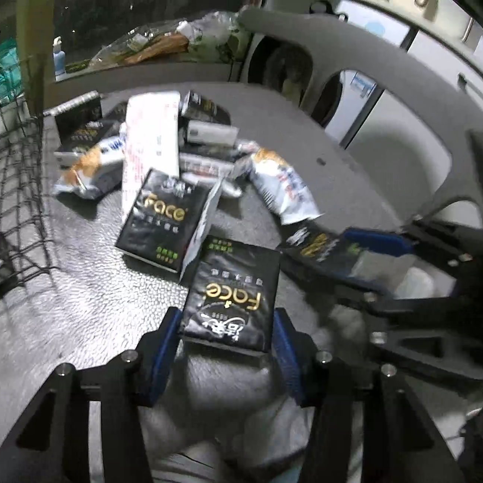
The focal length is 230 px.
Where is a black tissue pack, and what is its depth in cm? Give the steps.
Position in the image: (232, 297)
Edge pixels: (191, 285), (274, 304)
Span in the image = √((274 − 191)² + (304 − 285)²) = 85 px
Real span ≈ 4.4 cm
Distance from the camera = focal length × real span ÷ span in the image = 230 × 4.4 ÷ 85 = 11.9 cm
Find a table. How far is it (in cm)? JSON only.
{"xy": [78, 297], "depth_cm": 13.8}
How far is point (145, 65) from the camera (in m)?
0.60
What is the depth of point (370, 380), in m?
0.06
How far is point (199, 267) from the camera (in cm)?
12.0
